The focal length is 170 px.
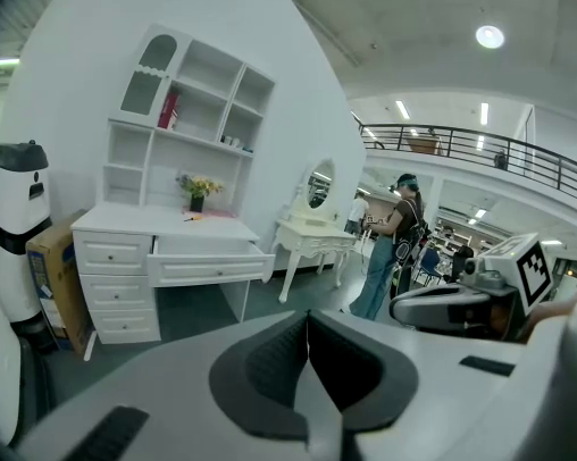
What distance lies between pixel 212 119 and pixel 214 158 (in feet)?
1.024

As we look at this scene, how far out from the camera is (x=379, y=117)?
3994 mm

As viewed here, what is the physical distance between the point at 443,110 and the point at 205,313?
5.952 m

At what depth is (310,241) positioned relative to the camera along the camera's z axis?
1657 millimetres

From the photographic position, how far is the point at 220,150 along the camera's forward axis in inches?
52.07

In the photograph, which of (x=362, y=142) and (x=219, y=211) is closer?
(x=219, y=211)

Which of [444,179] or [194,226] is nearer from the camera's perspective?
[194,226]

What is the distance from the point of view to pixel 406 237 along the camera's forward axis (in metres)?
1.335

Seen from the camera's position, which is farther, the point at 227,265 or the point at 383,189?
the point at 383,189

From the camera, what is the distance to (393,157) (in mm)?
3878

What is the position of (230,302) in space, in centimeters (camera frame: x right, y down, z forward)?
(-53.9, 65.2, 147.3)

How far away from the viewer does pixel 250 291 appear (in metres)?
1.760

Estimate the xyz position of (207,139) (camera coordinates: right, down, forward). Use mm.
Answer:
(-658, -722, 1227)

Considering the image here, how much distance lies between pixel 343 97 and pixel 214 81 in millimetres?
1635

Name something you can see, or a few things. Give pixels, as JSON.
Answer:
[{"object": "desk", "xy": [117, 220]}]

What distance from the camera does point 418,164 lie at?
337.5 centimetres

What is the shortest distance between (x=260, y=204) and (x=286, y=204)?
0.305m

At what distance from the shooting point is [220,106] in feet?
3.669
